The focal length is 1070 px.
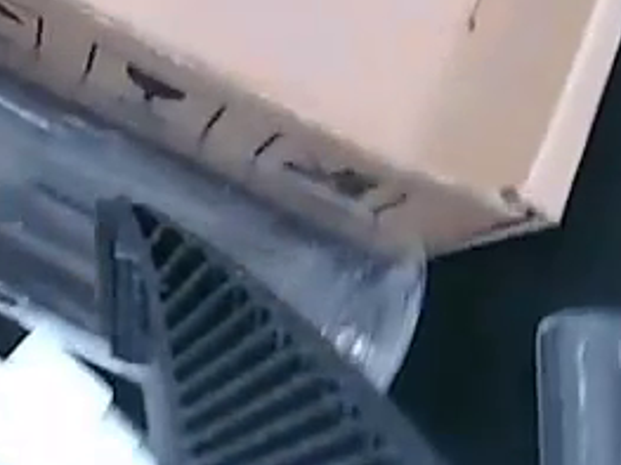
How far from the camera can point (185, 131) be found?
174 mm

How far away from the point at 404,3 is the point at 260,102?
6.8 cm

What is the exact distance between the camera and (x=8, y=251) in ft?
0.556

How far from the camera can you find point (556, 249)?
0.700 feet

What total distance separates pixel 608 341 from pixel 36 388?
0.312 feet

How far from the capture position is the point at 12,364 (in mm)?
170

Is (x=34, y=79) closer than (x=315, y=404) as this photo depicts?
No

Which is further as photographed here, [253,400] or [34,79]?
[34,79]

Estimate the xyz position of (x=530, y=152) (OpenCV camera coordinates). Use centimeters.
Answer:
(3.1, -1.2, 16.3)

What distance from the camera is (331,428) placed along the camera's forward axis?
0.322 ft

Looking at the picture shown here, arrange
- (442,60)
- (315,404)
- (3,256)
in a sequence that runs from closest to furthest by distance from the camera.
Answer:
(315,404), (3,256), (442,60)

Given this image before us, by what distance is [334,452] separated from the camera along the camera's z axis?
9.6 centimetres

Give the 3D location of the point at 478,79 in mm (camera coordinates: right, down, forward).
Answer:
(29, -27, 197)

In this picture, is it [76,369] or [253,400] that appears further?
[76,369]

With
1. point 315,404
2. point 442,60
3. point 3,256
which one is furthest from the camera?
point 442,60

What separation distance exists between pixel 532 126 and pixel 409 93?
0.046m

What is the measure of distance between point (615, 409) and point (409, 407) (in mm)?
33

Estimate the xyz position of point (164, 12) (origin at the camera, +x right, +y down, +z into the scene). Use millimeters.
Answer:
(-27, -41, 200)

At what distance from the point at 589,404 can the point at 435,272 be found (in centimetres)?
3.3

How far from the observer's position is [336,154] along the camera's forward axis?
160 millimetres

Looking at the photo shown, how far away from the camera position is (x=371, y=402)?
10.1 cm

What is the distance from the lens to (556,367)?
0.665 feet
